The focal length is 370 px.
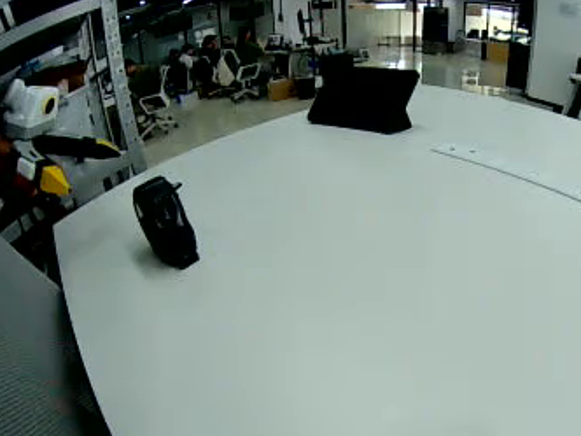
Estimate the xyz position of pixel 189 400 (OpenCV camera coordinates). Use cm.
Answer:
(-8.0, 12.8, 24.4)

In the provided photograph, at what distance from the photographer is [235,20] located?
571.5 cm

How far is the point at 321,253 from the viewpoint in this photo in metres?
0.377

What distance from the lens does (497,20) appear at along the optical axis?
4815 mm

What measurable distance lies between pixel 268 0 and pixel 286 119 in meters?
5.929

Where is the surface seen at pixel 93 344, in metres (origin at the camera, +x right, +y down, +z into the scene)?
(-0.202, 0.109, 0.319)

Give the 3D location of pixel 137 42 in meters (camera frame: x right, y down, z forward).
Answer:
(-2.569, -2.929, 5.215)

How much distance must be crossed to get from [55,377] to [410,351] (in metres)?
0.314

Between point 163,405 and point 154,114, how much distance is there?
4.483 m

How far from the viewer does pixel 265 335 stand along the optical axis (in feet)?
0.949

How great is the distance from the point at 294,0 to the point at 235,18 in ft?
3.292

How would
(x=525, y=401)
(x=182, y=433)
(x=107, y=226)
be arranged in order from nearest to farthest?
(x=525, y=401) → (x=182, y=433) → (x=107, y=226)

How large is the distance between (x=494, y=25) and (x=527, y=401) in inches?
258.06

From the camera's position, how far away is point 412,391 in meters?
0.218

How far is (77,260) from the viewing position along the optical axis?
48.0cm

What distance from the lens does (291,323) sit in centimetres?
29.6

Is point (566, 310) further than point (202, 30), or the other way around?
point (202, 30)

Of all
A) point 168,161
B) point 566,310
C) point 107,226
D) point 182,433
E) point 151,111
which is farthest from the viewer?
point 151,111

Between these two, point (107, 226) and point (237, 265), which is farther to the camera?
point (107, 226)

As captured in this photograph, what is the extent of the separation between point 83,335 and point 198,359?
156mm

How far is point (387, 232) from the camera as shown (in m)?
0.393

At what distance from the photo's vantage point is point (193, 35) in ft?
18.375

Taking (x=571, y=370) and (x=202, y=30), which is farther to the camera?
(x=202, y=30)
